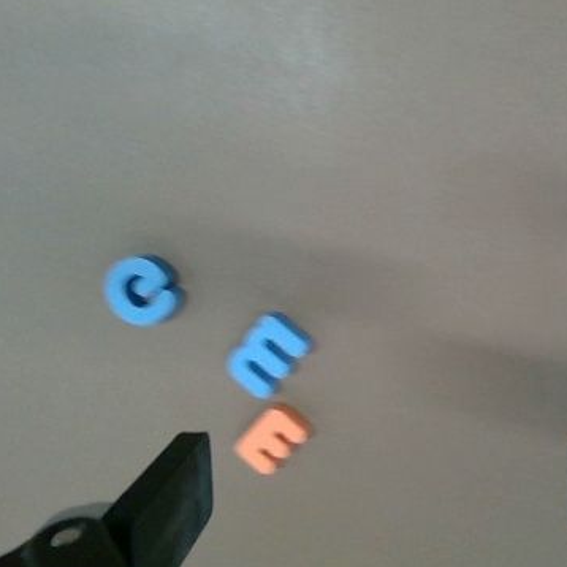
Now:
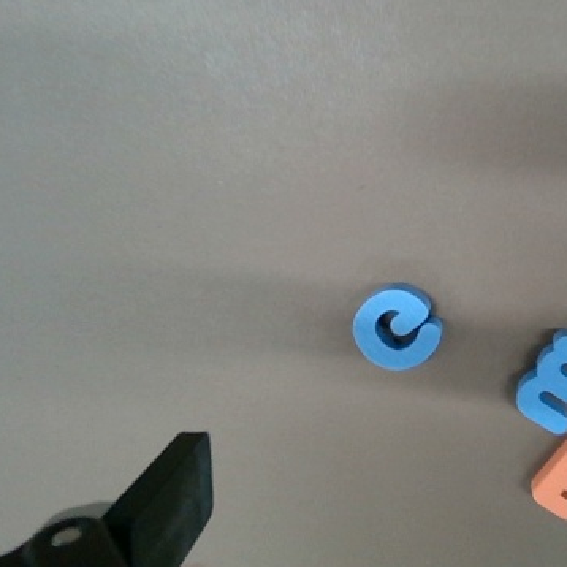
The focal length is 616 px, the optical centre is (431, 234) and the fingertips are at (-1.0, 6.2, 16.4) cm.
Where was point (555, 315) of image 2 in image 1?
[271, 300]
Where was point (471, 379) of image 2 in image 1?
[193, 341]
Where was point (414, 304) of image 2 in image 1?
[156, 273]
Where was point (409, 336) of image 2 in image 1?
[149, 298]
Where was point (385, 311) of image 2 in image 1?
[132, 274]
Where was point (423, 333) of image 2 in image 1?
[162, 298]
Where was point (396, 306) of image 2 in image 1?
[142, 272]
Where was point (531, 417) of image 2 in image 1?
[238, 380]
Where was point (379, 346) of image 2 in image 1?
[122, 301]
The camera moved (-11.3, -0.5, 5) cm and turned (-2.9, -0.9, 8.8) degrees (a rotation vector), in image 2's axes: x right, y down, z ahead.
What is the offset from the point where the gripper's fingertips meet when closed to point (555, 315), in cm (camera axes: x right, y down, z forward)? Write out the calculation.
In image 1: (271, 300)
Lens distortion: small
Without the rotation = (271, 300) rotated by (2.9, 0.9, -8.8) degrees = (292, 291)
Parallax in x = 292 − 555 = -263 px
Pixels from centre = 292 − 431 = -139 px
Depth = (focal length × move right − pixels from centre × move ahead) ÷ parallax = (616 × (-11.3) − (-139) × 5) ÷ (-263) = (-6960.8 − (-695)) ÷ (-263) = -6265.8 ÷ (-263) = 23.8 cm
Right of the camera = (x − centre x) × depth ÷ focal length = (555 − 431) × 23.8 ÷ 616 = 4.8 cm
Down from the camera = (y − centre y) × depth ÷ focal length = (315 − 234) × 23.8 ÷ 616 = 3.1 cm
Offset = (right, down, depth) − fingertips = (4.8, 3.1, 23.8) − (-1.0, 6.2, 16.4) = (5.8, -3.1, 7.4) cm
Is that point where the fingertips would close? no
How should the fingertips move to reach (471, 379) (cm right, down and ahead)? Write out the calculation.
In image 1: (193, 341)
Lens distortion: small
Without the rotation = (193, 341) rotated by (2.9, 0.9, -8.8) degrees = (223, 343)
Parallax in x = 223 − 471 = -248 px
Pixels from centre = 223 − 431 = -208 px
Depth = (focal length × move right − pixels from centre × move ahead) ÷ parallax = (616 × (-11.3) − (-208) × 5) ÷ (-248) = (-6960.8 − (-1040)) ÷ (-248) = -5920.8 ÷ (-248) = 23.9 cm
Right of the camera = (x − centre x) × depth ÷ focal length = (471 − 431) × 23.9 ÷ 616 = 1.6 cm
Down from the camera = (y − centre y) × depth ÷ focal length = (379 − 234) × 23.9 ÷ 616 = 5.6 cm
Offset = (right, down, depth) − fingertips = (1.6, 5.6, 23.9) − (-1.0, 6.2, 16.4) = (2.6, -0.6, 7.5) cm
Is that point where the fingertips would close? no
